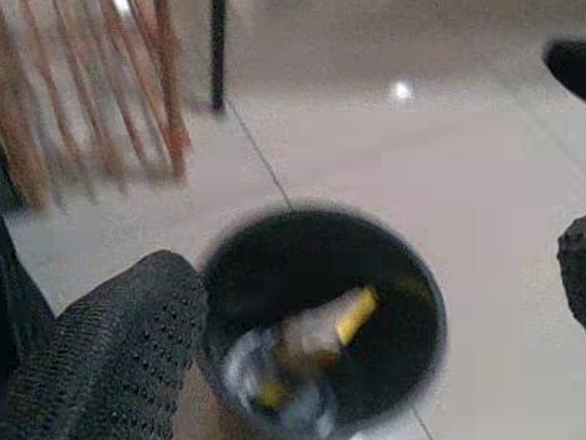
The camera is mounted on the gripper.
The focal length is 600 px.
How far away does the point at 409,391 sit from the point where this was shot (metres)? The camera is 0.553m from the point at 409,391.
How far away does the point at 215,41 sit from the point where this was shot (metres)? The camera is 0.893m from the point at 215,41.
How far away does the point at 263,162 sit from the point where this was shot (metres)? The camera is 0.961m from the point at 263,162.
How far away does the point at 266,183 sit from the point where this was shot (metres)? The camera is 0.940m from the point at 266,183.
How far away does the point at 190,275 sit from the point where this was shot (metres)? The camera is 0.105m from the point at 190,275.
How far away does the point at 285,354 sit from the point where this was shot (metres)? The camera is 0.703m from the point at 285,354.
